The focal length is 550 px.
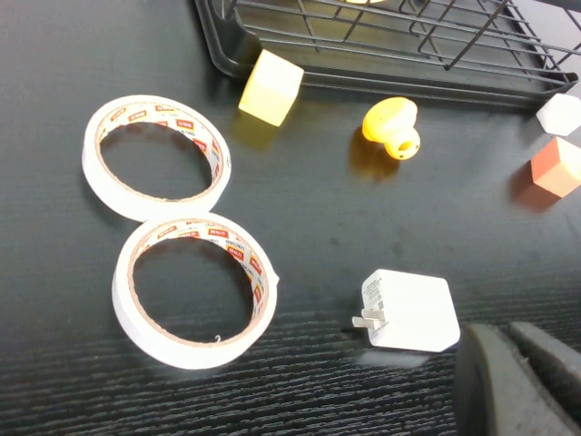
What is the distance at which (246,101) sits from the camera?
44.7 cm

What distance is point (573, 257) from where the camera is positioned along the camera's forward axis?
0.519m

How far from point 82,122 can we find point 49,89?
3.4cm

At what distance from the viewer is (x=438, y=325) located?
36.3cm

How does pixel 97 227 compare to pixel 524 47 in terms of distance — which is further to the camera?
pixel 524 47

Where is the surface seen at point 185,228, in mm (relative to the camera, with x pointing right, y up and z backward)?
(-65, -2, -351)

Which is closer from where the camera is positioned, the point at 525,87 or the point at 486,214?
the point at 486,214

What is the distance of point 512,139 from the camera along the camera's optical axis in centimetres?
59.4

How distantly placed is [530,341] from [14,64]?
395mm

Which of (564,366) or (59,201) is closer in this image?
(564,366)

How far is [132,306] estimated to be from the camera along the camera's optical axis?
11.97 inches

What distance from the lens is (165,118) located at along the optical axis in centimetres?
40.1

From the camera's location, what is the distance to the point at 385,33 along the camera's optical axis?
23.14 inches

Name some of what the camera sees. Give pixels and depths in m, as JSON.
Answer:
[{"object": "white charger", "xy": [408, 311], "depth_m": 0.361}]

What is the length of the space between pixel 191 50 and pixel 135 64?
56 mm

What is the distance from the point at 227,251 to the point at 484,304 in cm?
21.4

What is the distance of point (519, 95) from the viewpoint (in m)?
0.624

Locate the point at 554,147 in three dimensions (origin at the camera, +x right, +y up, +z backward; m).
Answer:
(0.273, 0.079, -0.565)
